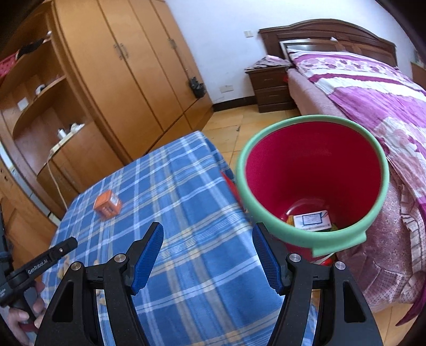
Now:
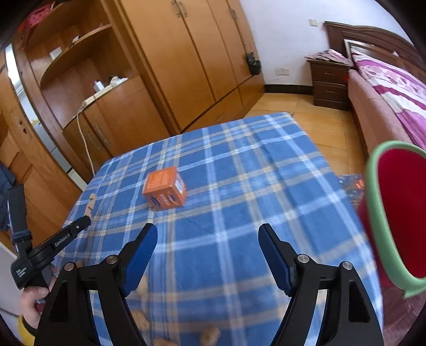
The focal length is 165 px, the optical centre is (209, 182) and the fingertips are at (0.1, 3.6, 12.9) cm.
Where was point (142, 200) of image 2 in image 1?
[97, 216]
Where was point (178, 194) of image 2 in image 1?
[113, 206]
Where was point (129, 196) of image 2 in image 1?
[90, 217]
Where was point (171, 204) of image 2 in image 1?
[111, 214]
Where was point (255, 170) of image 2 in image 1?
[161, 181]
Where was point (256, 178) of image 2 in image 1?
[161, 186]
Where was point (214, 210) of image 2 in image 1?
[134, 212]
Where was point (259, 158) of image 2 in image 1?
[165, 172]
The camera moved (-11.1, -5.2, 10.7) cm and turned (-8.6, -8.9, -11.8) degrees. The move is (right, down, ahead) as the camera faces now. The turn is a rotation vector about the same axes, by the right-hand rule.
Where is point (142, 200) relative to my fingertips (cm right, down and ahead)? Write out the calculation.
In image 1: (97, 216)
Lens distortion: too large to triangulate
Estimated depth ≈ 27.8 cm
Right of the camera ≈ -12.0 cm
Down from the camera ≈ 3.2 cm
From the fingertips = (right, down, depth) - fingertips = (-12.0, 3.2, 27.8) - (0.1, 3.6, 12.9) = (-12.1, -0.4, 14.9) cm
Would closing now pinch that exact spot? no
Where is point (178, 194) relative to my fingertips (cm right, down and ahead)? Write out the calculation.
In image 1: (113, 206)
Lens distortion: too large to triangulate
Estimated depth ≈ 22.5 cm
Right of the camera = (x - centre x) · depth / focal length = (178 - 209) · 22.5 / 165 = -4.2 cm
Down from the camera = (y - centre y) · depth / focal length = (194 - 182) · 22.5 / 165 = 1.6 cm
From the fingertips = (right, down, depth) - fingertips = (-4.2, 1.6, 22.5) - (0.1, 3.6, 12.9) = (-4.3, -2.0, 9.6) cm
Would closing now pinch that exact spot? no
